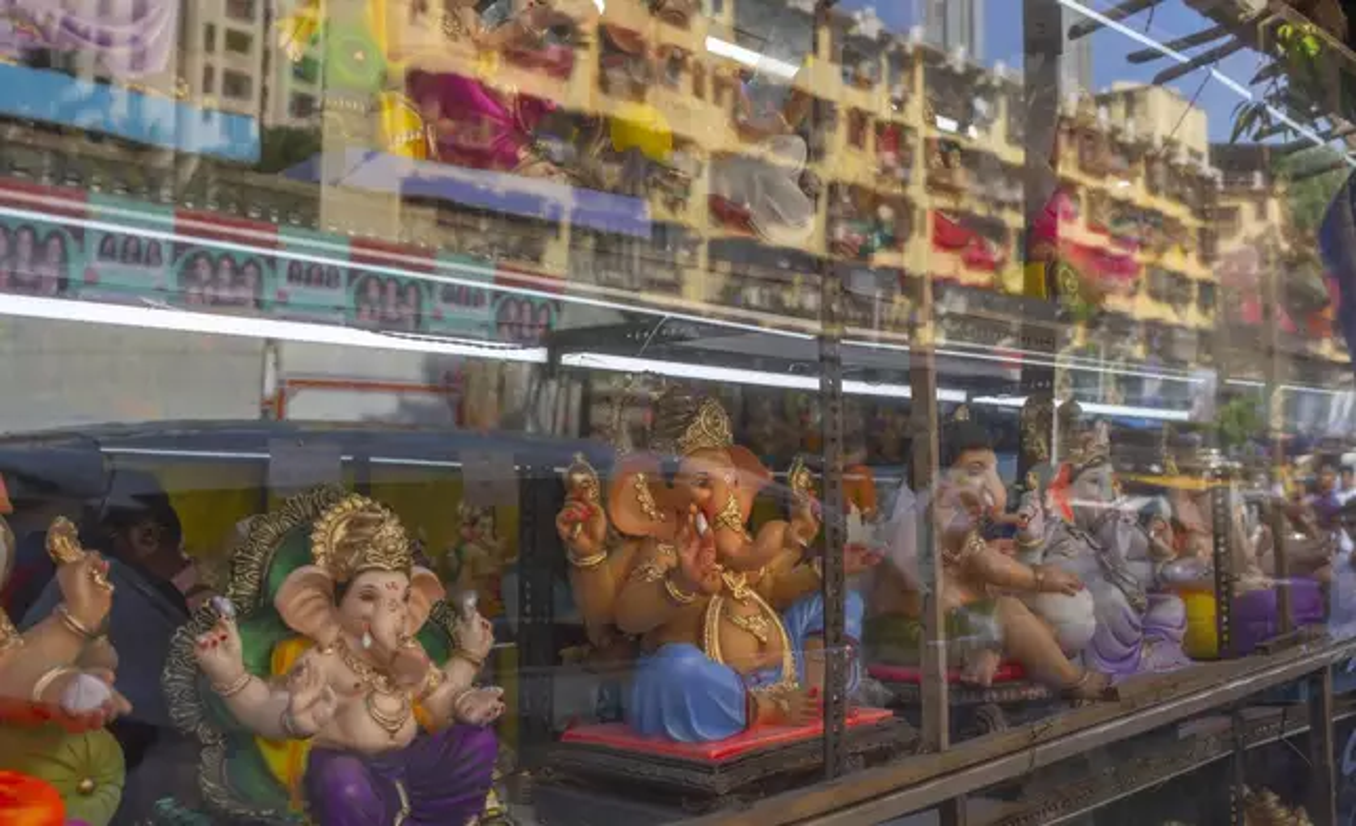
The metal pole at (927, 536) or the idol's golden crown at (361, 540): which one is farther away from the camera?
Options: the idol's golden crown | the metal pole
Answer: the metal pole
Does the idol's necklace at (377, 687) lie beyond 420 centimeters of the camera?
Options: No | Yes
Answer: No
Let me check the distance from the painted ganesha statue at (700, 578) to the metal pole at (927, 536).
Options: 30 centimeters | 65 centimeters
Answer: 65 centimeters
